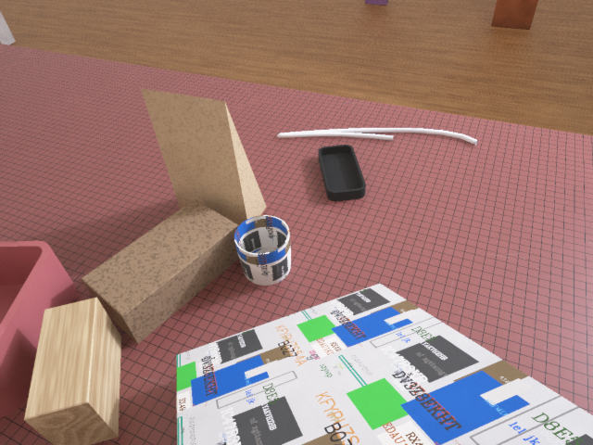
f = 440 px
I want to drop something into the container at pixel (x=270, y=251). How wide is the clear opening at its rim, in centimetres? 4.2
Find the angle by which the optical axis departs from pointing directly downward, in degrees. 46
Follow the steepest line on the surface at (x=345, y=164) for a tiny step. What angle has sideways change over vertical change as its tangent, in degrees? 90
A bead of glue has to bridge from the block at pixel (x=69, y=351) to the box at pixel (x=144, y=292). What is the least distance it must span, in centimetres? 0.4
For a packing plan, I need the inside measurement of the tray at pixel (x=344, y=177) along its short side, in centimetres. 3.4
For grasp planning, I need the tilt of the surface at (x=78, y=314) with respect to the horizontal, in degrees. 0
